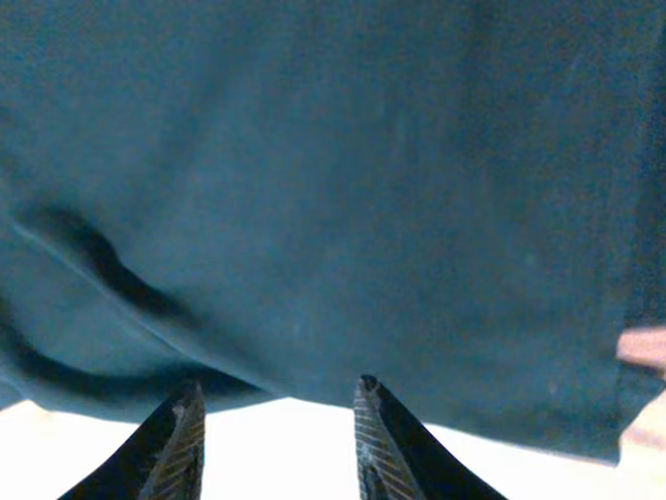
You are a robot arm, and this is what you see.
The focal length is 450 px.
How big is the sideways gap from the hand to the black fabric at (267, 199), and which way, in inches? Reply in plain English.
Best guess: 0.2 inches to the left.

Measured only along the gripper's pointing direction, how far away from the fingertips is the black fabric at (267, 199), in inches? Reply in plain English.
Roughly 6.3 inches.

